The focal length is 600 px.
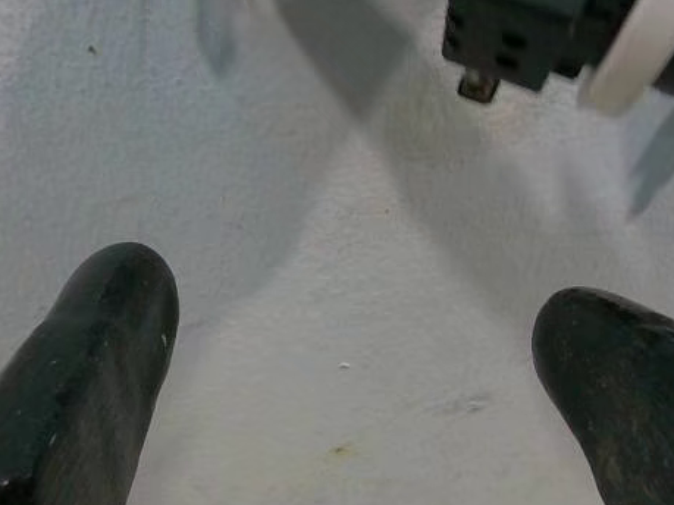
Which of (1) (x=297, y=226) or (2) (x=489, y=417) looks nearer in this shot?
(1) (x=297, y=226)

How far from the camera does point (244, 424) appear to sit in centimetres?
27.0

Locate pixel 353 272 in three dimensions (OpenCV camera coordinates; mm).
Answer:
(7, 8, 244)

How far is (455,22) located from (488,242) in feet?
0.488

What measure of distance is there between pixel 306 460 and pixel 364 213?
137 millimetres

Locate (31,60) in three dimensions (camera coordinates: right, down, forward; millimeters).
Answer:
(-90, -57, 173)

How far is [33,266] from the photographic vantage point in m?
0.204

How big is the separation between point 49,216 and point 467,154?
153 mm

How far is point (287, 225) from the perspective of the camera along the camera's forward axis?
22.4cm

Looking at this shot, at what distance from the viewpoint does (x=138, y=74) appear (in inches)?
7.21

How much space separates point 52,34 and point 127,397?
13.7 cm

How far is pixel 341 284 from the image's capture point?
0.804 ft

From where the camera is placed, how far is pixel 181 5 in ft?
0.580

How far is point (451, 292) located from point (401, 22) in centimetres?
11.8

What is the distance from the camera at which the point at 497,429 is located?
1.056 feet

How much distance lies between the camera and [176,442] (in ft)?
0.868

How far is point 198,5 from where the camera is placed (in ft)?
0.584

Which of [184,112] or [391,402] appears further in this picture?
[391,402]

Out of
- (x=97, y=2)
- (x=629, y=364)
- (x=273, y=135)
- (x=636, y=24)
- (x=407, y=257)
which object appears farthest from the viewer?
(x=407, y=257)

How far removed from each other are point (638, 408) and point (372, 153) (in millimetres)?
156

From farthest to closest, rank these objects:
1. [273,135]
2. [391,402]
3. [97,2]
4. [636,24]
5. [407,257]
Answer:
[391,402]
[407,257]
[273,135]
[97,2]
[636,24]

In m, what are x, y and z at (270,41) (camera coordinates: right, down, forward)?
(-0.021, -0.067, 0.189)

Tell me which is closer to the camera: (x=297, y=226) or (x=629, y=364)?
(x=629, y=364)
